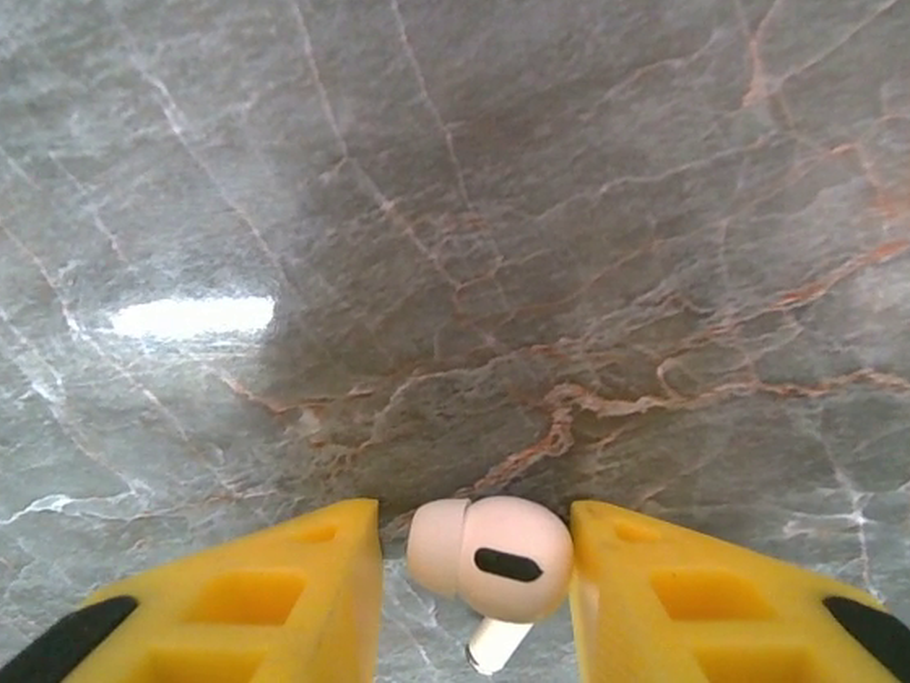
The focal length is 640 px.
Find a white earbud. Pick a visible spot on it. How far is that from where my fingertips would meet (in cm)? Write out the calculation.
Where the fingertips would meet: pixel (478, 526), depth ≈ 9.3 cm
White earbud: pixel (499, 552), depth ≈ 8.1 cm
Forward = object depth − fingertip depth = 8.1 − 9.3 = -1.2 cm
Right of the fingertips ≈ 0.3 cm
Down from the fingertips ≈ -0.1 cm
Total distance = √(forward² + right² + down²) = √((-1.2)² + 0.3² + (-0.1)²) = 1.2 cm
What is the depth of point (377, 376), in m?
0.080
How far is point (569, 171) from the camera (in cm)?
6.8
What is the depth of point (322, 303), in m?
0.076
